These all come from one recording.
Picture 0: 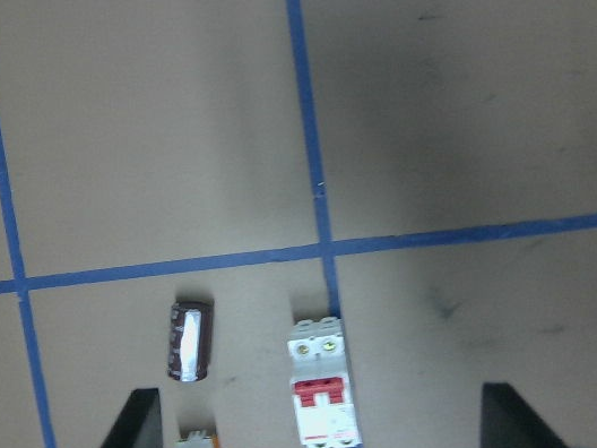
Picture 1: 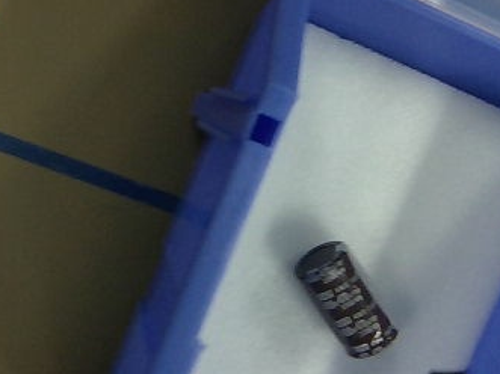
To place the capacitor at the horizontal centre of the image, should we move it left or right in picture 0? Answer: right
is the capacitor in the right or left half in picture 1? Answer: right
